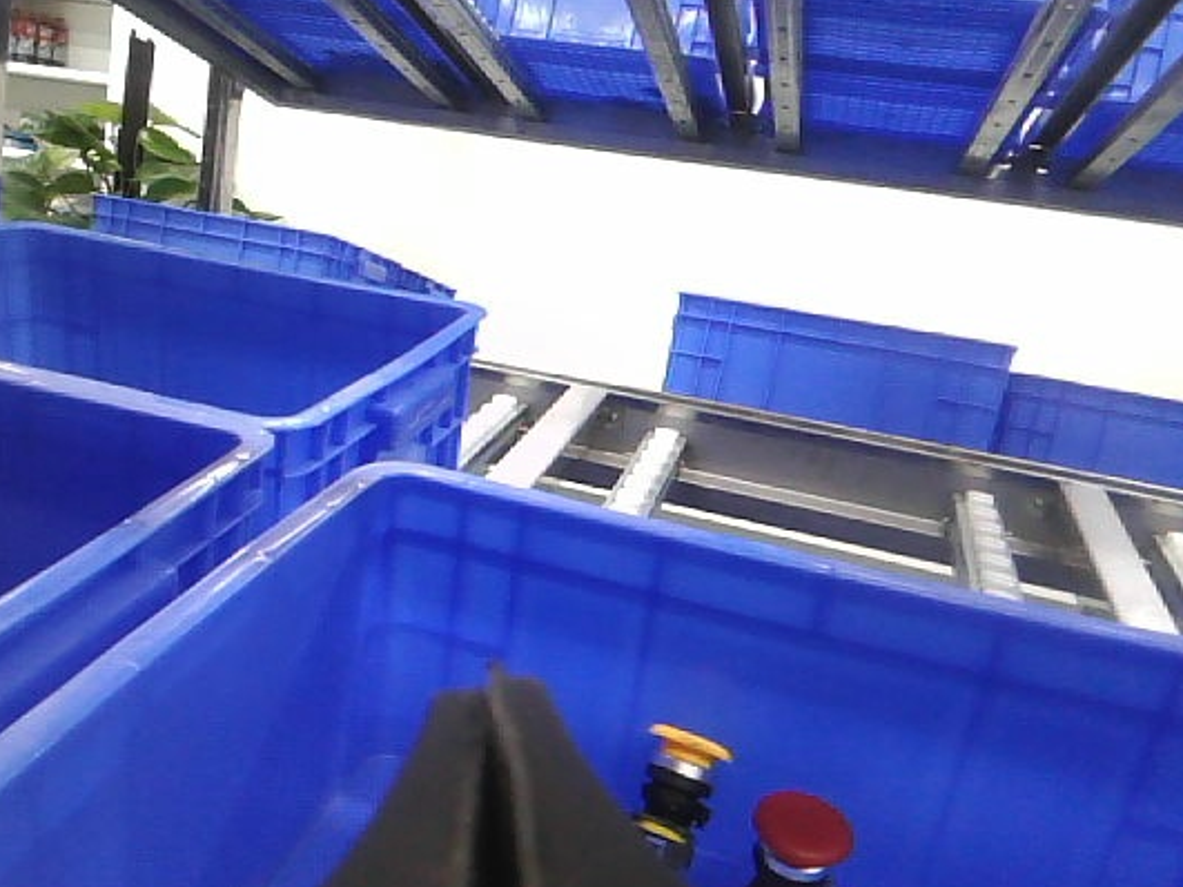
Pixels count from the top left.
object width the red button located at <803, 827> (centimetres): 3.7
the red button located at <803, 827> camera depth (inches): 16.8
